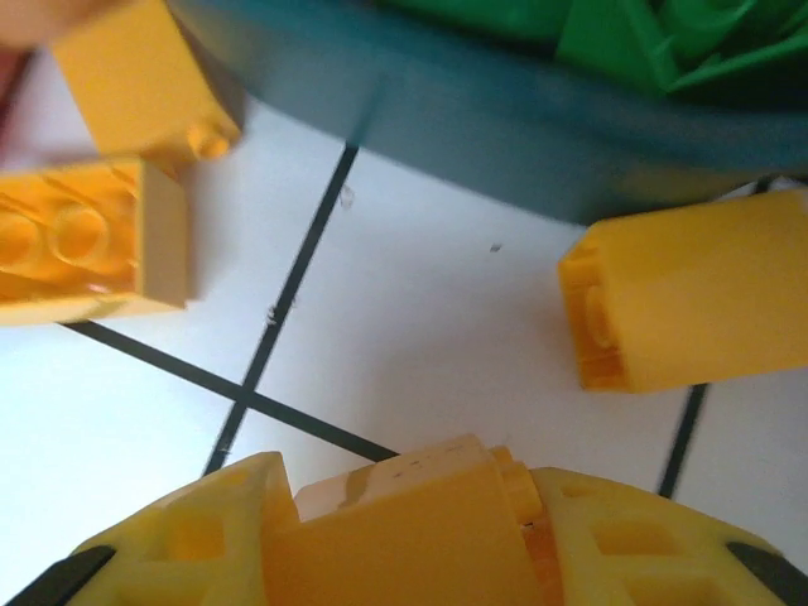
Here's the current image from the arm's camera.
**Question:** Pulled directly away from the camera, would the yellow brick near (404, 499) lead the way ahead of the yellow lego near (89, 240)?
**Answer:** no

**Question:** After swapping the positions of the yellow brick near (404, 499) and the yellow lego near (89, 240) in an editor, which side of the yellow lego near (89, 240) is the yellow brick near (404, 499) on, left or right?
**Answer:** left

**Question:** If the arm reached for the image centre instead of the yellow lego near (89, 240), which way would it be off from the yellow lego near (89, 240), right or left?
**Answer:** right

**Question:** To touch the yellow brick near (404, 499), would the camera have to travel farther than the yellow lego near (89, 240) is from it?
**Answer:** no

